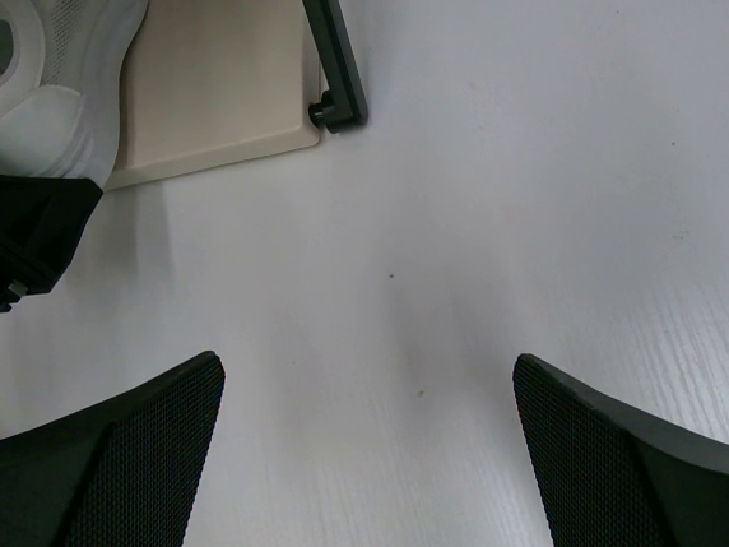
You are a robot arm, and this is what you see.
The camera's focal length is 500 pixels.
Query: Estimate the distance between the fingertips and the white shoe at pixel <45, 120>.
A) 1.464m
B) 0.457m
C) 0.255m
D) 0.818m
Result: C
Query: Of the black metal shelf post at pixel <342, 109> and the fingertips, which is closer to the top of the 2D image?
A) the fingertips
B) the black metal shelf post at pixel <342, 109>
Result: B
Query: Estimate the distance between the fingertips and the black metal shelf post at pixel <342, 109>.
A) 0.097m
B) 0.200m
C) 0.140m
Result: B
